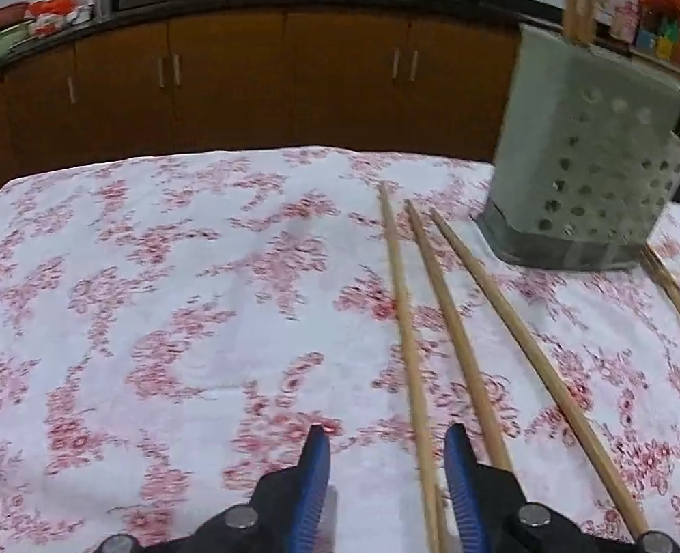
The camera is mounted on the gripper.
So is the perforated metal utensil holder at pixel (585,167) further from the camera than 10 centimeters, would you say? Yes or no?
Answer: yes
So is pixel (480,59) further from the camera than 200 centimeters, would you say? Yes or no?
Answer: no
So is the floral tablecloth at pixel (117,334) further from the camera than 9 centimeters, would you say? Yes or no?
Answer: yes
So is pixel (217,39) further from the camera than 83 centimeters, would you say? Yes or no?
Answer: yes
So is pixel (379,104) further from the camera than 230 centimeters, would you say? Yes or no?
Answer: no
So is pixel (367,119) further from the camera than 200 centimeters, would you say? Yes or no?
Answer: no
